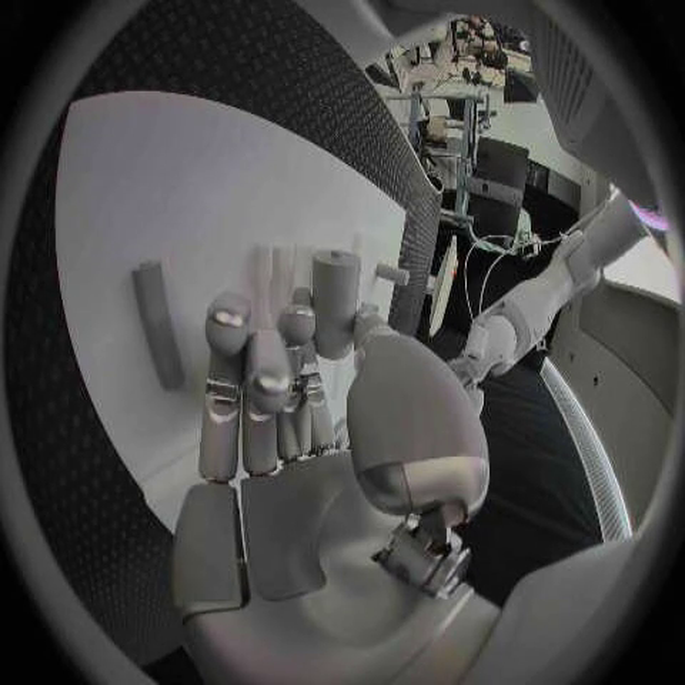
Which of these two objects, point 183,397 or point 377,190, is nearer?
point 183,397

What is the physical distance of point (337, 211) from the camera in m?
0.15

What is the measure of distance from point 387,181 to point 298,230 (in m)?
0.17

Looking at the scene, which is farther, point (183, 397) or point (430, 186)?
point (430, 186)

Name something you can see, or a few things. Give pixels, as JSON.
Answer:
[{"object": "grey peg", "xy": [337, 298]}]

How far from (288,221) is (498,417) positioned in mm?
2037

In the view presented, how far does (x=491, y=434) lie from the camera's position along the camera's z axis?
1200mm

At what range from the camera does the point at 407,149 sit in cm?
23.8

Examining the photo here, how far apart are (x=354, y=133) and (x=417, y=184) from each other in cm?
23.4

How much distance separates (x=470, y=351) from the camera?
314mm

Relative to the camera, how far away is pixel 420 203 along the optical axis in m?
0.35

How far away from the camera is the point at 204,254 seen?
0.273ft

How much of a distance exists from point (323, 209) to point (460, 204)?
1.15m

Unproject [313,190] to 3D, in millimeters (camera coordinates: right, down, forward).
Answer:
(-18, -92, 127)

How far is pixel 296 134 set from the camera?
102 millimetres

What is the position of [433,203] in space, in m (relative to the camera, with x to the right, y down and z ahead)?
(0.259, -0.304, 0.433)

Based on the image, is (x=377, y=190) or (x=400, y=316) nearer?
(x=377, y=190)

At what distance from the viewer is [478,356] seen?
0.30 m
